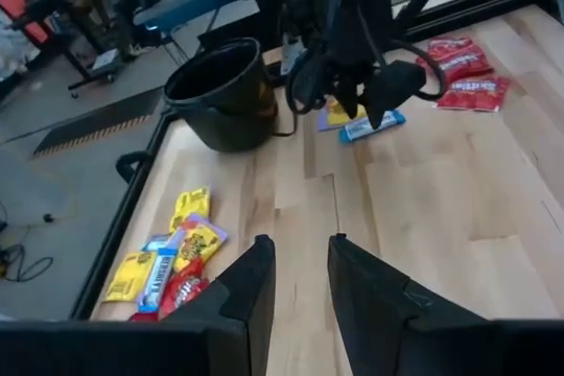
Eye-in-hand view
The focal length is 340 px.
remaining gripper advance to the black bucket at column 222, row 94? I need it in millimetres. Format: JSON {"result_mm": 406}
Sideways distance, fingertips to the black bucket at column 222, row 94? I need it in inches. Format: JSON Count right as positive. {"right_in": -3.2}
